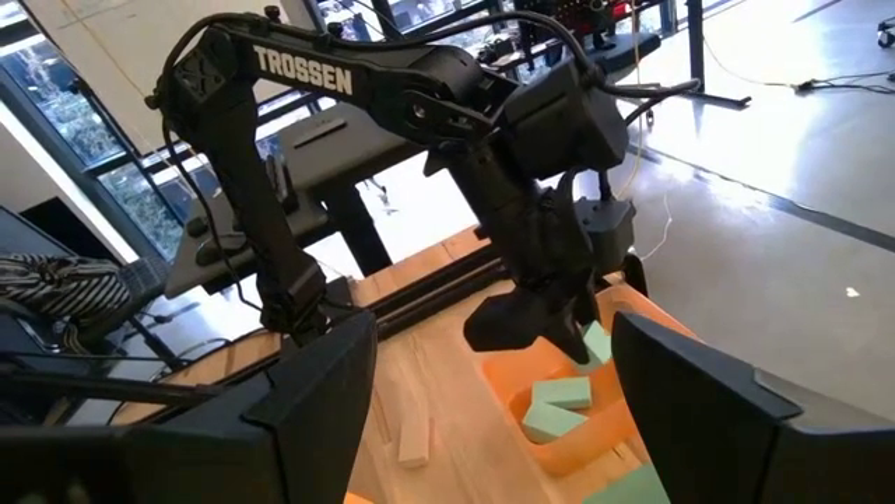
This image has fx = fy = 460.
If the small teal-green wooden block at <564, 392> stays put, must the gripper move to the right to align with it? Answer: yep
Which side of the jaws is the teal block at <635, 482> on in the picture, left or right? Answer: right
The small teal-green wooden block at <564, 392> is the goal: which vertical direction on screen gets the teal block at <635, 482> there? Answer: up
